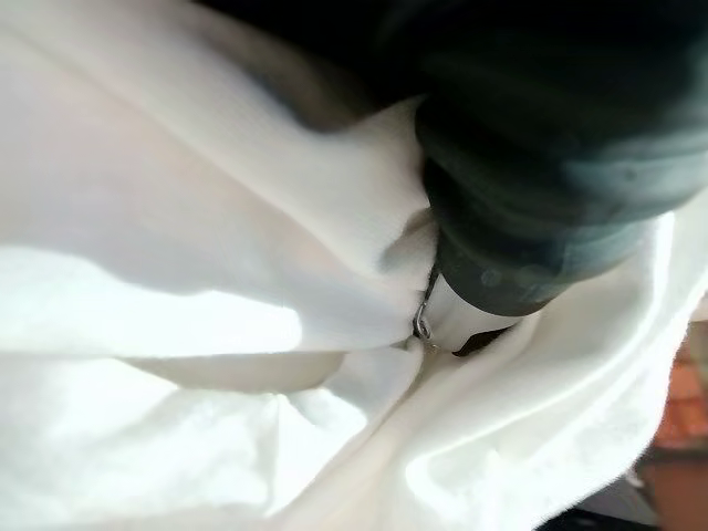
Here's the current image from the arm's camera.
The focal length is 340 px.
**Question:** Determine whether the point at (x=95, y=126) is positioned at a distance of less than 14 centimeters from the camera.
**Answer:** Yes

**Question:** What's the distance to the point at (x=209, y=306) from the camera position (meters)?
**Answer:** About 0.068 meters

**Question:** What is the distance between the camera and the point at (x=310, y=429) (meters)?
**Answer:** About 0.087 meters

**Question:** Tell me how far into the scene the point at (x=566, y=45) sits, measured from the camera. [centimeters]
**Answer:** About 4.3 centimeters

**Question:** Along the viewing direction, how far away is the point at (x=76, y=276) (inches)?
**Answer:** About 2.6 inches

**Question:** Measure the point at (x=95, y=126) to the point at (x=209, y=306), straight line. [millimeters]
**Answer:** About 38 millimeters

